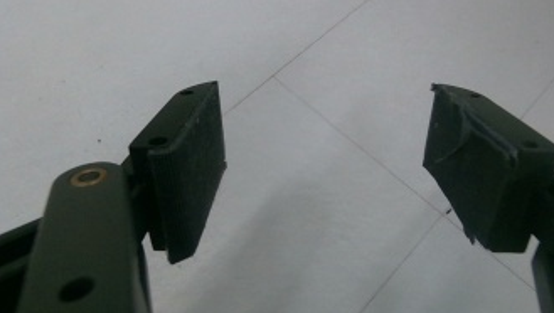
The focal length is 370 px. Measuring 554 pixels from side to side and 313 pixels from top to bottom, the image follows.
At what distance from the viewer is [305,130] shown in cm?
15.4

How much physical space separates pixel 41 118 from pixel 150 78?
0.165 feet

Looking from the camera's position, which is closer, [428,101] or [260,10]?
[428,101]

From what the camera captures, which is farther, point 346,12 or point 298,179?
point 346,12

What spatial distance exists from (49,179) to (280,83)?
0.104 metres

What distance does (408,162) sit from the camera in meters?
0.143

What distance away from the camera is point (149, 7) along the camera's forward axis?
194 millimetres

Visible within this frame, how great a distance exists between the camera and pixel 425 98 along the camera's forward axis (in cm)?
15.5

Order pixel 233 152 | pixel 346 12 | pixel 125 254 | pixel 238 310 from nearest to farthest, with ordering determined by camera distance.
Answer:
1. pixel 125 254
2. pixel 238 310
3. pixel 233 152
4. pixel 346 12

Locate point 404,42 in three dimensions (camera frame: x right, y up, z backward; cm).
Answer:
(6.1, 5.4, -16.9)

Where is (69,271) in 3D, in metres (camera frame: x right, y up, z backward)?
(-0.031, -0.017, -0.057)

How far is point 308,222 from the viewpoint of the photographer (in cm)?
13.7

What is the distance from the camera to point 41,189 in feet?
0.504

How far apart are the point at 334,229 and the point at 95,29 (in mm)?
157

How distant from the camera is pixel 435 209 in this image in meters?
0.134

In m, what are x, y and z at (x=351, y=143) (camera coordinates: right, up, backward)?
(0.031, 0.005, -0.149)

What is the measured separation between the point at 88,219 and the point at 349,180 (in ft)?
0.321

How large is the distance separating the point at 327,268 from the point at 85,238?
8.7 centimetres

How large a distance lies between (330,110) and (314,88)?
1.4 cm

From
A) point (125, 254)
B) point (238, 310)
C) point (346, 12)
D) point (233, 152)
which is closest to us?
point (125, 254)

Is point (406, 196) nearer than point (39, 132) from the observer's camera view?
Yes

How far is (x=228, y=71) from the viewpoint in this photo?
0.562ft

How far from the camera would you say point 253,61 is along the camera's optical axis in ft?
0.566
